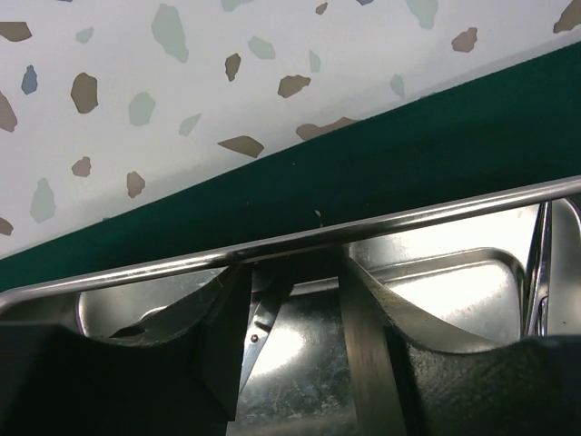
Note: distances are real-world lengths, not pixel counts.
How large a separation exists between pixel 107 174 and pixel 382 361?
138mm

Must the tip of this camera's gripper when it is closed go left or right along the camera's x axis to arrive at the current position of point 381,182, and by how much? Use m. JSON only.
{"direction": "right", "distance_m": 0.035}

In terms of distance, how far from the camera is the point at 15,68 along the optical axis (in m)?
0.149

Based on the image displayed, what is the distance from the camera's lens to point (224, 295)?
10.1 centimetres

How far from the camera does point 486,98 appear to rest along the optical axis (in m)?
0.135

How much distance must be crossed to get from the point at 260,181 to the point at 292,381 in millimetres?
93

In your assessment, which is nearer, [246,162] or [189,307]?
[189,307]

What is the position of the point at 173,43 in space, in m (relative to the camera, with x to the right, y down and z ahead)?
(-0.050, -0.072, 0.142)

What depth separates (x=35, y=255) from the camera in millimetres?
164

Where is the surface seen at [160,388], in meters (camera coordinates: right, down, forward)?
(-0.021, 0.026, 0.055)

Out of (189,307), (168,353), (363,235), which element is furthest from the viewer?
(363,235)

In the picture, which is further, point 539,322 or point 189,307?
point 539,322

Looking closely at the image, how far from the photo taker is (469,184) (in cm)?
14.2

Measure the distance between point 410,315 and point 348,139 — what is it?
80 mm

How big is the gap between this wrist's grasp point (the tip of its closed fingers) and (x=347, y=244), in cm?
2.4

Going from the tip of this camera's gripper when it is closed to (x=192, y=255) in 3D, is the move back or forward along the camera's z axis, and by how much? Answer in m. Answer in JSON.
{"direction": "back", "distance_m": 0.022}

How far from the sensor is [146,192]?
0.155 m

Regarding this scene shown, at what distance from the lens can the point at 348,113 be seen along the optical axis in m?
0.142

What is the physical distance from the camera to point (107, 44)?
0.472 feet

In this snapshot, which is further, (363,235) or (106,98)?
(106,98)

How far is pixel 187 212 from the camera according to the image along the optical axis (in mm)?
154

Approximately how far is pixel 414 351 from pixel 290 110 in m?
0.112

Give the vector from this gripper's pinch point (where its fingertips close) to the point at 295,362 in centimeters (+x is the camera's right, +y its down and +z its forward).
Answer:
(0.0, 4.6, 1.4)

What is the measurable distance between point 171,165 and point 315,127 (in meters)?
0.063

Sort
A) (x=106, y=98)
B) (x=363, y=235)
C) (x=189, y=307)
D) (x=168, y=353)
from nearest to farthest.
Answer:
(x=168, y=353) < (x=189, y=307) < (x=363, y=235) < (x=106, y=98)

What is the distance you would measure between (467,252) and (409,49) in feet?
0.276

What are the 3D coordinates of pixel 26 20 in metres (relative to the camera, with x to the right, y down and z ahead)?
(-0.111, -0.083, 0.144)
